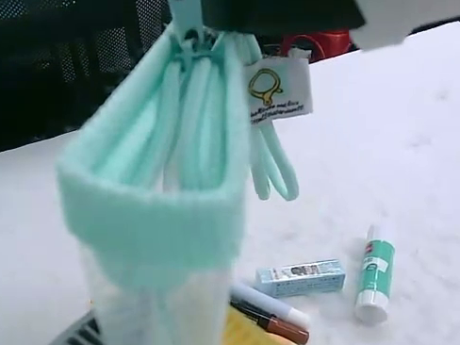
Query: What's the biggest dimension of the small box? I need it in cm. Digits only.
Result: 5.8
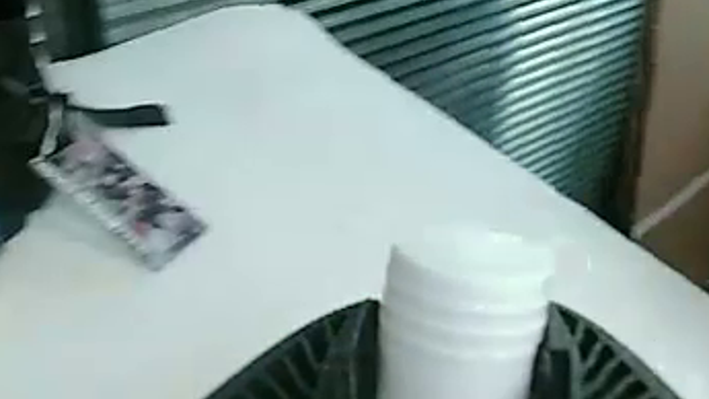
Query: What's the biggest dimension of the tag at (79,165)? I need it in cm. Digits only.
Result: 10.0
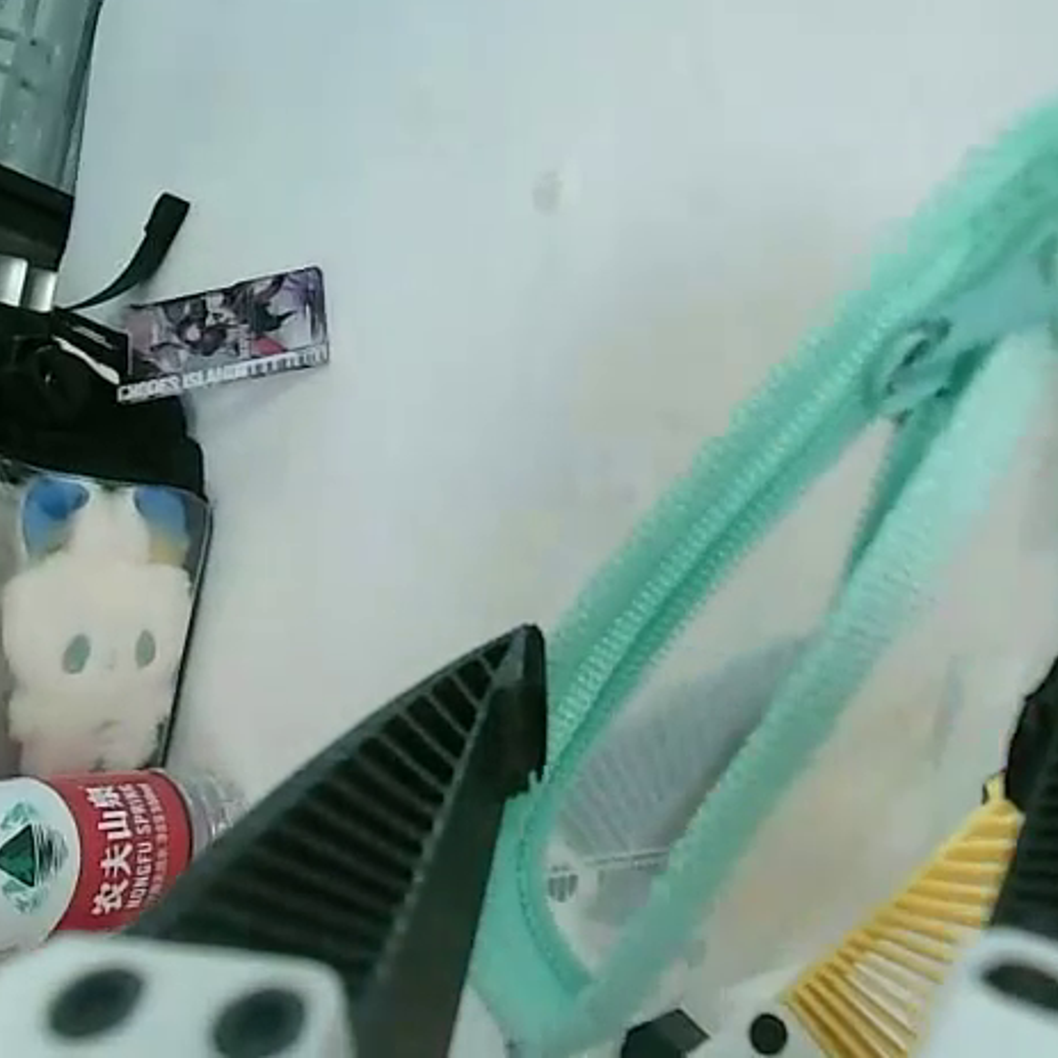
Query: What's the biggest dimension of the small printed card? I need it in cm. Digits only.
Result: 9.2
